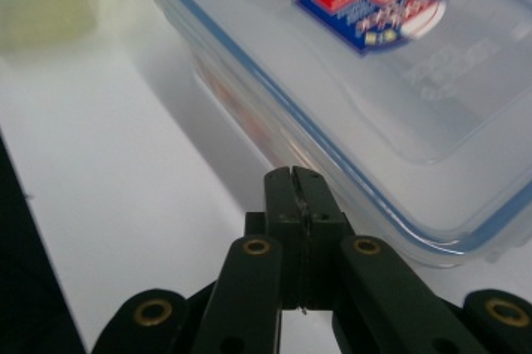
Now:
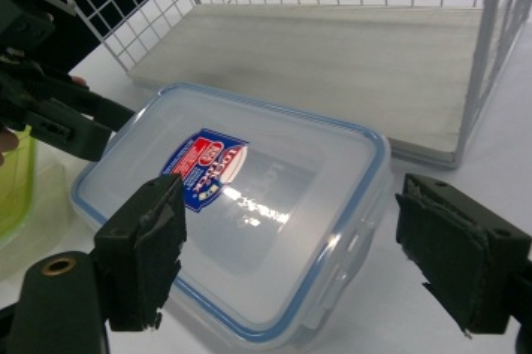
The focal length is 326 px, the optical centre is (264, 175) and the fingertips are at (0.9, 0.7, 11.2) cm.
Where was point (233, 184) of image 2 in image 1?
[420, 42]
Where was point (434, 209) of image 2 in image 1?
out of view
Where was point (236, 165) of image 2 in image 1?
[427, 20]
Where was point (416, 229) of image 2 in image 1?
out of view
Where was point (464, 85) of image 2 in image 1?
out of view
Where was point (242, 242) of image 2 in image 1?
[425, 118]
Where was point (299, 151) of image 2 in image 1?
[521, 40]
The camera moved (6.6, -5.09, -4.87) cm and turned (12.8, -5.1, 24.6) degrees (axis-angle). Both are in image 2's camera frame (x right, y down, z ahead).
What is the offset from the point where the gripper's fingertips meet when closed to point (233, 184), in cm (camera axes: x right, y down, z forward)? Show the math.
Same point in image 1: (420, 42)
Lens distortion: small
Corrected for the turn = (420, 42) rotated by (-12.8, 5.1, -24.6) degrees = (389, 61)
Shift in x = 389 - 233 = 156 px
Pixels from centre = 389 - 264 = 125 px
Depth = (focal length * move right - pixels from centre * move ahead) / shift = (326 * 6.6 - 125 * (-4.87)) / 156 = (2151.6 - (-608.75)) / 156 = 2760.35 / 156 = 17.7 cm
Right of the camera = (x - centre x) * depth / focal length = (233 - 264) * 17.7 / 326 = -1.7 cm
Down from the camera = (y - centre y) * depth / focal length = (184 - 175) * 17.7 / 326 = 0.5 cm
From the fingertips = (right, down, depth) - fingertips = (-1.7, 0.5, 17.7) - (0.9, 0.7, 11.2) = (-2.6, -0.2, 6.5) cm
Would the fingertips close on that exact spot? no
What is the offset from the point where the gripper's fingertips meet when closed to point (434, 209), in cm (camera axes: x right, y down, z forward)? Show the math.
Same point in image 1: out of view, so can't triangulate
Depth by eye ≈ 8.3 cm
Right of the camera = (x - centre x) * depth / focal length = (434 - 264) * 8.3 / 326 = 4.3 cm
Down from the camera = (y - centre y) * depth / focal length = (209 - 175) * 8.3 / 326 = 0.9 cm
From the fingertips = (right, down, depth) - fingertips = (4.3, 0.9, 8.3) - (0.9, 0.7, 11.2) = (3.4, 0.2, -2.9) cm
Would the fingertips close on that exact spot? maybe
